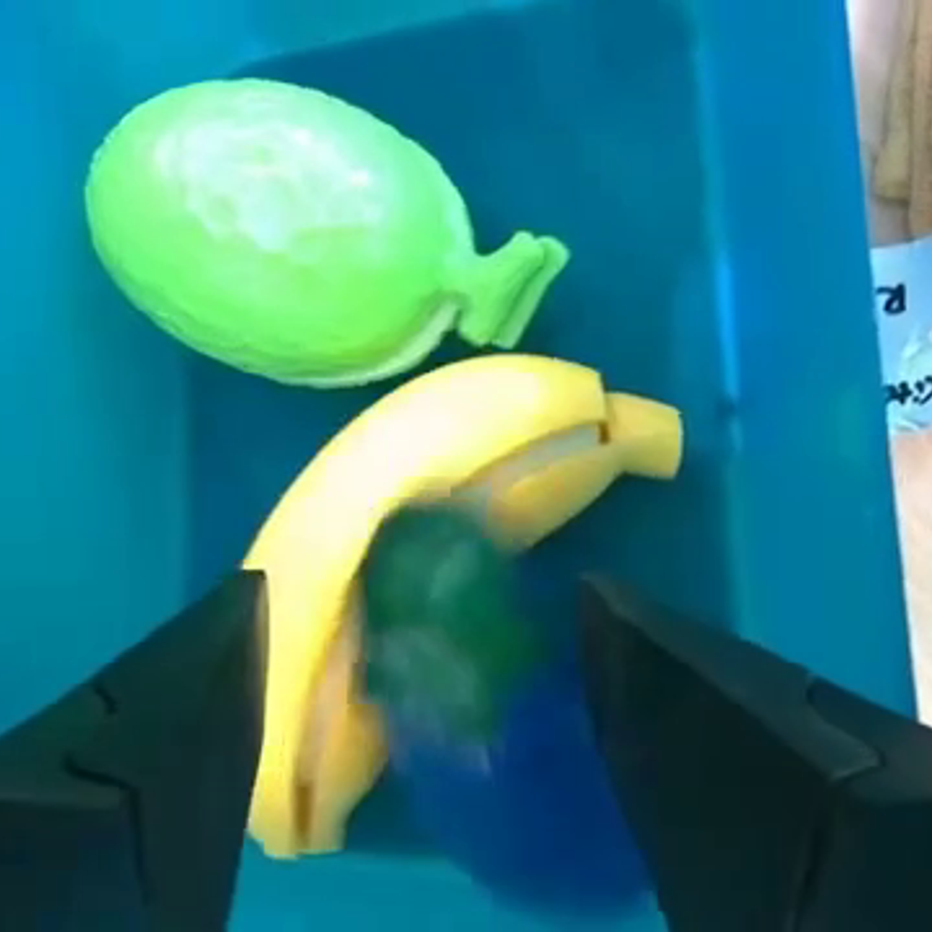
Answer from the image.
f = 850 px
Operator: how far should the hand go to the side and up or down to be in front of the pale green fruit at [278, 236]
Robot: 24 millimeters left and 43 millimeters up should do it.
Operator: What lateral correction lines the TCP up with the banana at [311, 550]?
Robot: It comes to 17 millimeters left.
Operator: Along the gripper's pointing direction, would the pale green fruit at [278, 236] lie beyond a 15 millimeters advance? (Y/N)
Robot: Y
